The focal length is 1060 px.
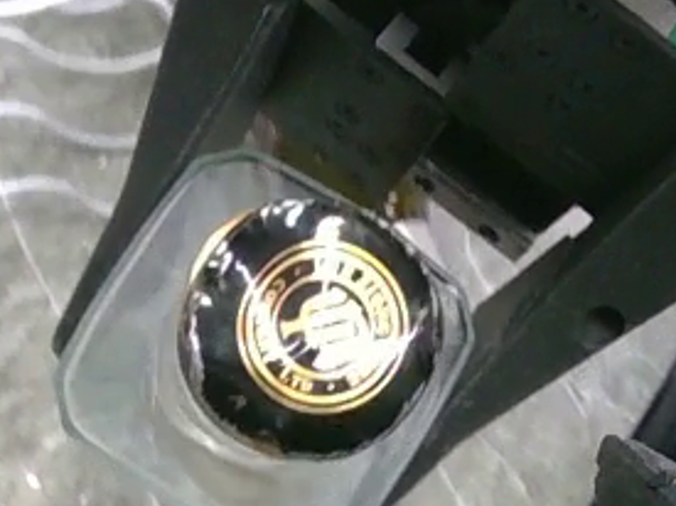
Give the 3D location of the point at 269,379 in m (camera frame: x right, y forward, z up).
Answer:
(-0.008, 0.117, -0.014)

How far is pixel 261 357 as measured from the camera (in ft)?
0.385

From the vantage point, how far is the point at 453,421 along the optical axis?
214 millimetres

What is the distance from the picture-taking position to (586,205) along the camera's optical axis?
0.217 metres

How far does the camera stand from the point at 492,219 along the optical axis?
256 millimetres

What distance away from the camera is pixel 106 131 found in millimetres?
460

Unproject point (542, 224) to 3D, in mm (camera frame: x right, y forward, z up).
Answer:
(48, 253, 6)

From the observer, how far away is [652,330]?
0.566m

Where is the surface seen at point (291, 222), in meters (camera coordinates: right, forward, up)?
(-0.005, 0.122, 0.003)

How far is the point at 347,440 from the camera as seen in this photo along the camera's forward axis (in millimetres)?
118

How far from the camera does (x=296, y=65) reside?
233 millimetres

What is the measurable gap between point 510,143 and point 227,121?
0.057m

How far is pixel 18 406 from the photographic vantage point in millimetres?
357
